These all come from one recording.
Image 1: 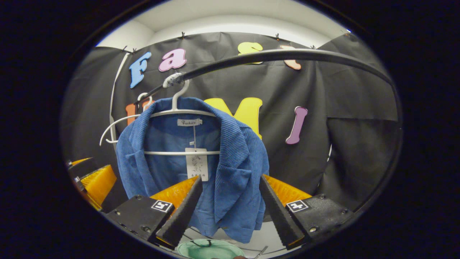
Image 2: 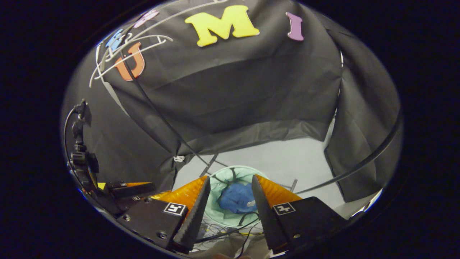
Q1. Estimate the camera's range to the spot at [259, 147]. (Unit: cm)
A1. 109.9

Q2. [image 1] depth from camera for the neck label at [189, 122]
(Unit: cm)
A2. 22.5

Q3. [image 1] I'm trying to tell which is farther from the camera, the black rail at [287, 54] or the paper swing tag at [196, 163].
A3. paper swing tag

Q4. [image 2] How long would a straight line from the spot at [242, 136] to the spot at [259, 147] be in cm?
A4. 20.5

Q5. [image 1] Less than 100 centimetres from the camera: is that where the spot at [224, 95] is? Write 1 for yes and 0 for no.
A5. 1

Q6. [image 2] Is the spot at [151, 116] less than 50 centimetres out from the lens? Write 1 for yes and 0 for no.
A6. 0

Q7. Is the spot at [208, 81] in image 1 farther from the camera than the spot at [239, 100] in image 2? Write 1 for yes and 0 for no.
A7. 0

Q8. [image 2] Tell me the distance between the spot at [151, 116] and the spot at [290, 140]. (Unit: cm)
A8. 123.4

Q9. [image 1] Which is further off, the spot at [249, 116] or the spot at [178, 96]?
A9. spot at [249, 116]

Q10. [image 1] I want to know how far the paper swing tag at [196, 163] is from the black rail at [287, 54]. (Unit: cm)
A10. 27.9

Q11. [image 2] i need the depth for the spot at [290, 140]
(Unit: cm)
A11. 107.4

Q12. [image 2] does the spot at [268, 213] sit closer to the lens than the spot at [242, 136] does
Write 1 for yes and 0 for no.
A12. 1

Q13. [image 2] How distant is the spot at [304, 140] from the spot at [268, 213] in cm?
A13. 119.7

